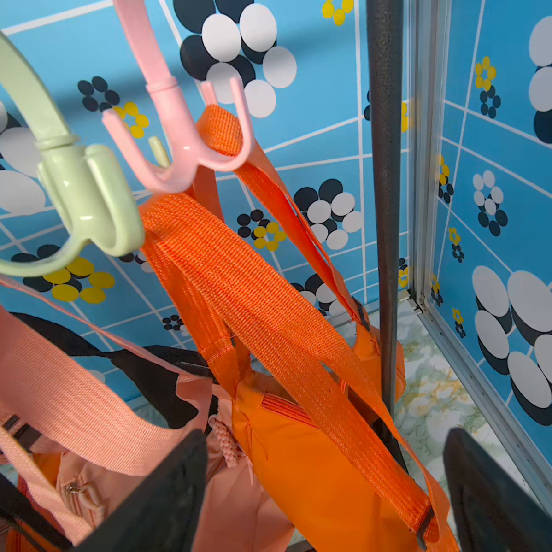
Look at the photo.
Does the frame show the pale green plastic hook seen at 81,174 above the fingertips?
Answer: Yes.
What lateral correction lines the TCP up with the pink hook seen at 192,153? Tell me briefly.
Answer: About 5.6 centimetres left.
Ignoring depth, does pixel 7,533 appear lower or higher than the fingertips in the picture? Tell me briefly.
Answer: Pixel 7,533 is lower in the picture.
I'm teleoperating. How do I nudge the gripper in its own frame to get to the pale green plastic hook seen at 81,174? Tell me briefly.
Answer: 9.4 centimetres left, 6.5 centimetres up and 6.0 centimetres forward.
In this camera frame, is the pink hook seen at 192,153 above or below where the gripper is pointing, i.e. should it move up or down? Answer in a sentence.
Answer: The answer is up.
